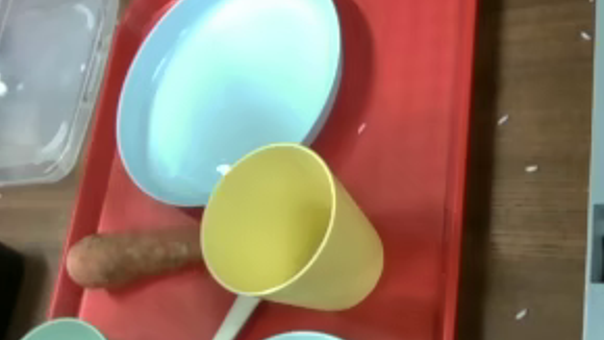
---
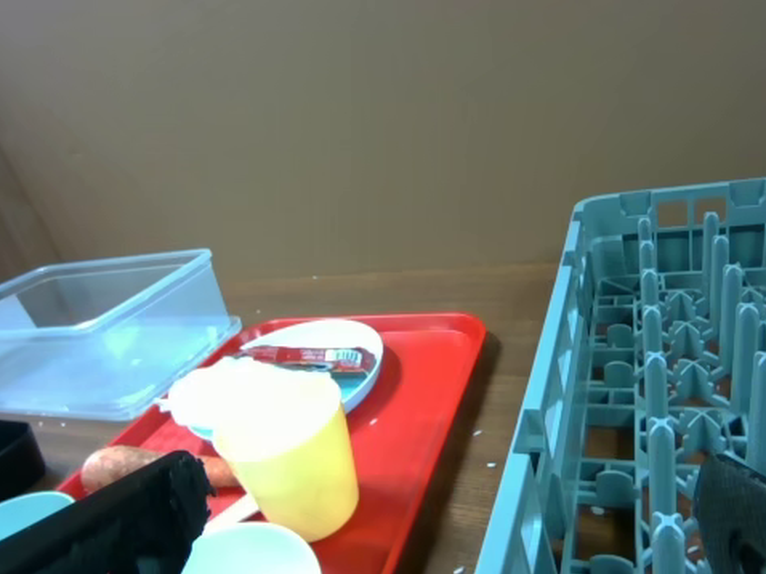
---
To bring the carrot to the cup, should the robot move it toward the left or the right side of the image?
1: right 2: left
1
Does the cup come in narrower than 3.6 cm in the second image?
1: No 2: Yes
1
